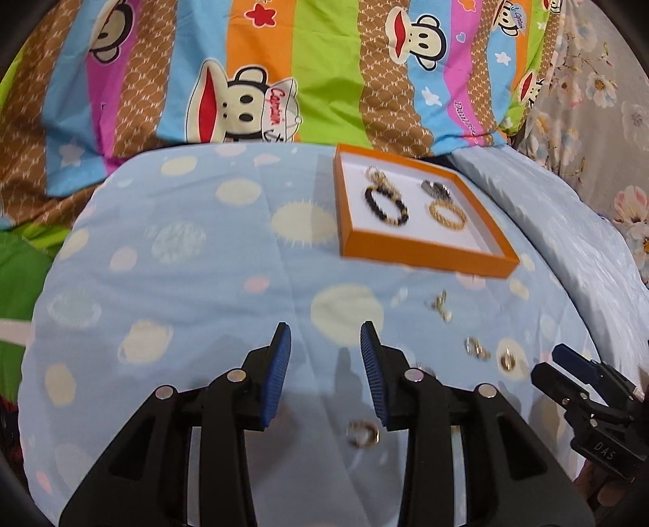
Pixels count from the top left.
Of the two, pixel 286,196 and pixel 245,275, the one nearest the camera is pixel 245,275.
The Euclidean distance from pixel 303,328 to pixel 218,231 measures 118 millimetres.
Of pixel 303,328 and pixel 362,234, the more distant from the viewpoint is pixel 362,234.
